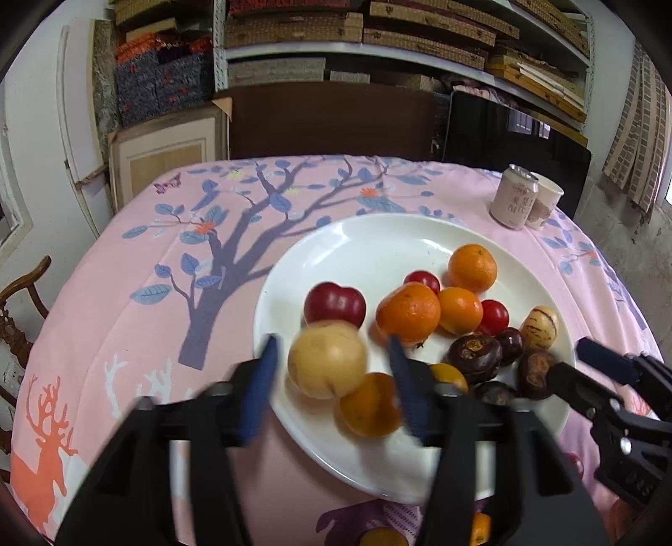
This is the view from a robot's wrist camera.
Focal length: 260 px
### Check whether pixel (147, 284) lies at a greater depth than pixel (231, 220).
No

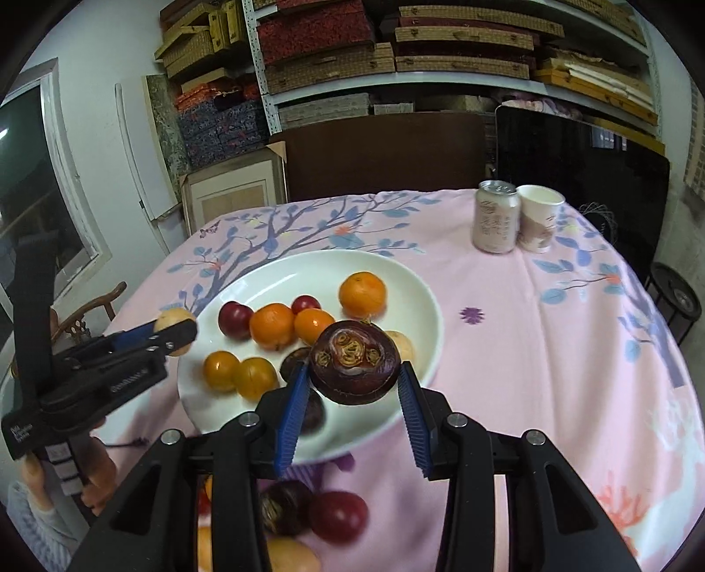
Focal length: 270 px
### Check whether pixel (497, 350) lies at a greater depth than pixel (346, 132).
No

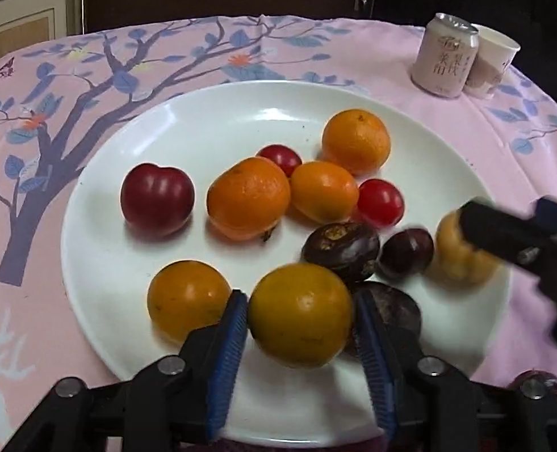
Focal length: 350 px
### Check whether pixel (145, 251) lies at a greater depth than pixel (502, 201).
No

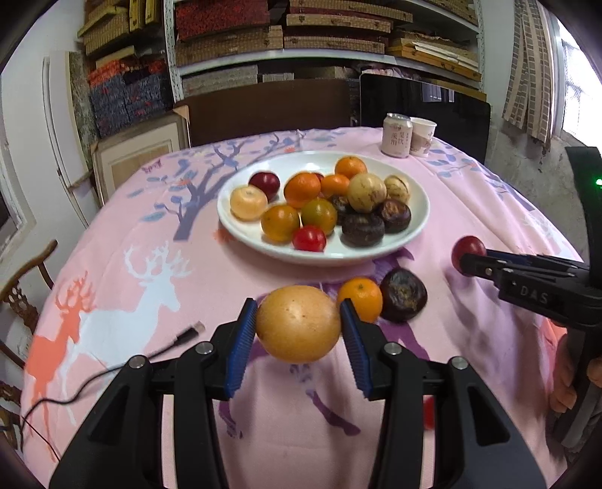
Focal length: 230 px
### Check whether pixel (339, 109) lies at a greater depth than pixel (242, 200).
Yes

